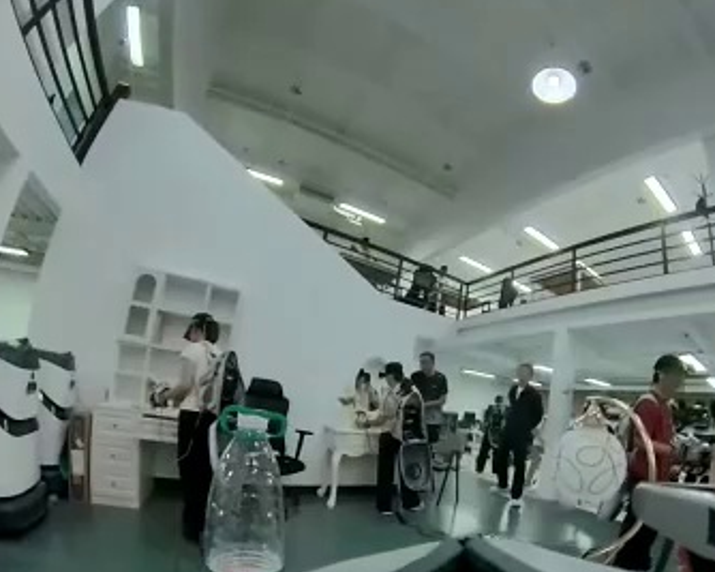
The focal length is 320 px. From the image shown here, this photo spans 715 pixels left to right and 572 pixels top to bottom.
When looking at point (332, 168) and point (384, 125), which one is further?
point (332, 168)

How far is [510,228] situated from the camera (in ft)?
23.161

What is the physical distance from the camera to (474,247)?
823.1 cm

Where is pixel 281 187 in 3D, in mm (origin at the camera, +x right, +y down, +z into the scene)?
(-1778, -2280, 7988)

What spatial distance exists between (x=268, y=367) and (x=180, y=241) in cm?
144.7

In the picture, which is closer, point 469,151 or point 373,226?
point 469,151

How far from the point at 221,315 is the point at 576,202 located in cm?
624.7

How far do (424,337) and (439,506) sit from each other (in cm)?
313.1

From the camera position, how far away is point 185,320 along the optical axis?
2.980 meters

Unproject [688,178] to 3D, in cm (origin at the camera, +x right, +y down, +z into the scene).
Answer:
(528.9, -233.0, 382.5)

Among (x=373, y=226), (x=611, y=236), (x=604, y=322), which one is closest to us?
(x=604, y=322)

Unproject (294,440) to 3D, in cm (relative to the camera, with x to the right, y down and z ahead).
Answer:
(-68.4, 145.8, 302.8)

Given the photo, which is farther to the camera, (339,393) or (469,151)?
(469,151)

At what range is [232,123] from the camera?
22.214ft

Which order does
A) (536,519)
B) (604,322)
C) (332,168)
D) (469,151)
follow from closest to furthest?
(536,519)
(604,322)
(469,151)
(332,168)

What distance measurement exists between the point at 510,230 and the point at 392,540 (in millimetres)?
6966

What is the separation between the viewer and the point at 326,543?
6.283 ft

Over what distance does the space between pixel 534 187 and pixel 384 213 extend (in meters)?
4.096

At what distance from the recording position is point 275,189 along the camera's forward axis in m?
7.958

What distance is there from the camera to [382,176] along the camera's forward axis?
7419 millimetres

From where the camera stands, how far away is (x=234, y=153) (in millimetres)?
7571

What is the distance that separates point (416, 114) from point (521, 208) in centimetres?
250.0

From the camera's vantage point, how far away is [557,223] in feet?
20.593
